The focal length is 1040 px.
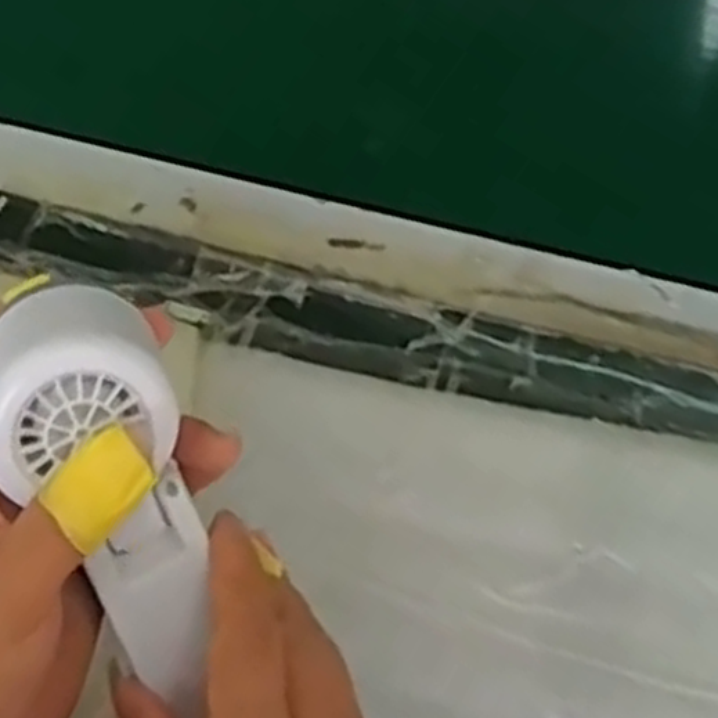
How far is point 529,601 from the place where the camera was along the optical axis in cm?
45.0

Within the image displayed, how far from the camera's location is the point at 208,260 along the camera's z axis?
0.500 metres

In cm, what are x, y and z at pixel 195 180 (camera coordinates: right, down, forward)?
(-8.3, -9.1, 52.1)

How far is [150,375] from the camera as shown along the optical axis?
30.5 centimetres

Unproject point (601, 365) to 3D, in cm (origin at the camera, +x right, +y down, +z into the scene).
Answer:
(10.4, 0.0, 48.6)

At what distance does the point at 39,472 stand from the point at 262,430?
0.559ft

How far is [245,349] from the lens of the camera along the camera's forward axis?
480 mm

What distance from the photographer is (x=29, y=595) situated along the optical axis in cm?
29.1

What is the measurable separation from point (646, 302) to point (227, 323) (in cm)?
19.3

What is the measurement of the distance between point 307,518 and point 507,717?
0.101m

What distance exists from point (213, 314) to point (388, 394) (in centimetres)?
8.7

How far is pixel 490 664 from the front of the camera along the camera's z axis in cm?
44.2

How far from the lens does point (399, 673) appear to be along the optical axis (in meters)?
0.438

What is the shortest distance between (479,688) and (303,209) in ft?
0.729

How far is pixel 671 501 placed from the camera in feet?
1.547

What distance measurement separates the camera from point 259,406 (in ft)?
1.530

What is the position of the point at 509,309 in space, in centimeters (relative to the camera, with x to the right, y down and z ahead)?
(6.8, -2.5, 50.6)

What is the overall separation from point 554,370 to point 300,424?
11.6 centimetres
